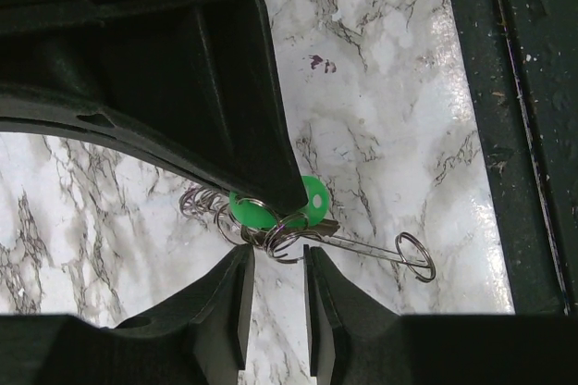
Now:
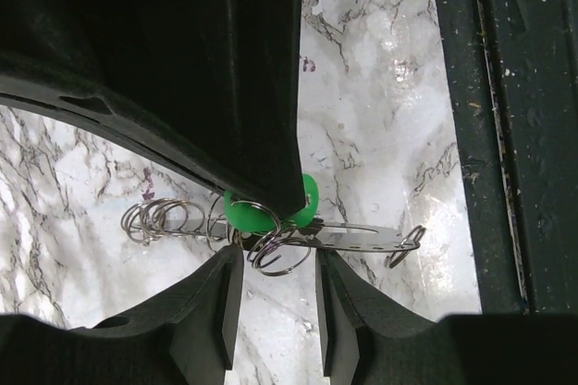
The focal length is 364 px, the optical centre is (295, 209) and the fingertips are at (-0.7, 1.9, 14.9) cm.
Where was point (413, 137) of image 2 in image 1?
[433, 127]
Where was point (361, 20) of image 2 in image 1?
[377, 22]
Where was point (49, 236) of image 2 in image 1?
[109, 230]
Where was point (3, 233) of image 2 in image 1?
[74, 228]
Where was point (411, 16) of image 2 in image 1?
[426, 13]
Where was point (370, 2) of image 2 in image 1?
[386, 4]
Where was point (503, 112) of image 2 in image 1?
[527, 98]
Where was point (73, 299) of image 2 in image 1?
[127, 286]
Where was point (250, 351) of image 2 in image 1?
[279, 337]
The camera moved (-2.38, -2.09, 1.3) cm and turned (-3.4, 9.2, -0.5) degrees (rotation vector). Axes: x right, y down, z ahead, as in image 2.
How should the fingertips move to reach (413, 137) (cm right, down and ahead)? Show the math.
Match in image 1: (433, 127)
Lens distortion: small
Corrected for the turn = (433, 127) rotated by (3.4, -9.2, 0.5) degrees = (372, 109)
Disparity in x = 372 − 413 = -41 px
Pixels from centre = 372 − 295 = 77 px
Depth = (focal length × move right − pixels from centre × move ahead) / disparity = (364 × (-2.38) − 77 × 1.3) / (-41) = (-866.32 − 100.1) / (-41) = -966.42 / (-41) = 23.6 cm
Right of the camera = (x − centre x) × depth / focal length = (413 − 295) × 23.6 / 364 = 7.7 cm
Down from the camera = (y − centre y) × depth / focal length = (137 − 209) × 23.6 / 364 = -4.7 cm
Offset = (right, down, depth) − fingertips = (7.7, -4.7, 23.6) − (-0.7, 1.9, 14.9) = (8.4, -6.6, 8.7) cm
Between the fingers? no
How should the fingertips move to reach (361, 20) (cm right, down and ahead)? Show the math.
Match in image 1: (377, 22)
Lens distortion: small
Corrected for the turn = (377, 22) rotated by (3.4, -9.2, 0.5) degrees = (321, -1)
Disparity in x = 321 − 361 = -40 px
Pixels from centre = 321 − 295 = 26 px
Depth = (focal length × move right − pixels from centre × move ahead) / disparity = (364 × (-2.38) − 26 × 1.3) / (-40) = (-866.32 − 33.8) / (-40) = -900.12 / (-40) = 22.5 cm
Right of the camera = (x − centre x) × depth / focal length = (361 − 295) × 22.5 / 364 = 4.1 cm
Down from the camera = (y − centre y) × depth / focal length = (20 − 209) × 22.5 / 364 = -11.7 cm
Offset = (right, down, depth) − fingertips = (4.1, -11.7, 22.5) − (-0.7, 1.9, 14.9) = (4.8, -13.6, 7.6) cm
Between the fingers? no
